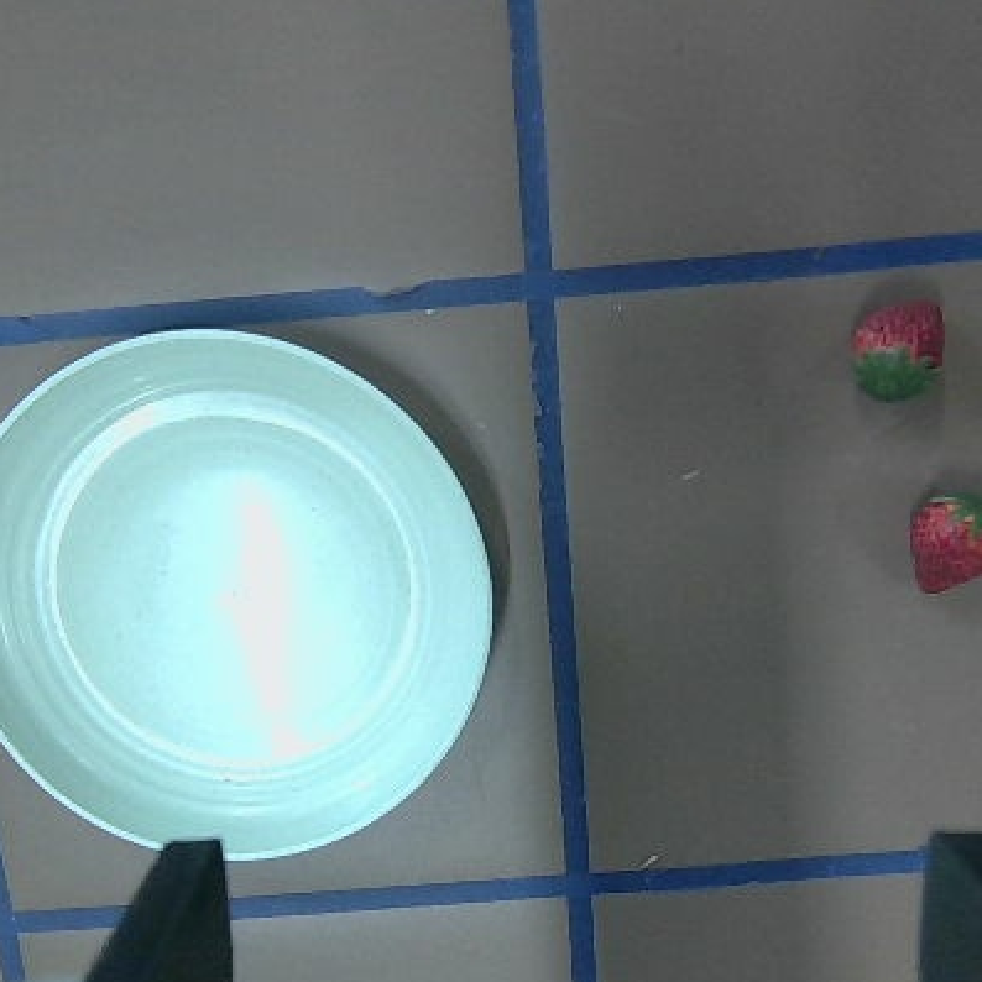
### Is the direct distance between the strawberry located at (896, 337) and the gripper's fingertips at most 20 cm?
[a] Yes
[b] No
[b] No

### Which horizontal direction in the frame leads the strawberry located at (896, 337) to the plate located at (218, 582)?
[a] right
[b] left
[b] left

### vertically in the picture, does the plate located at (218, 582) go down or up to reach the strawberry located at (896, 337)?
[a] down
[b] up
[b] up

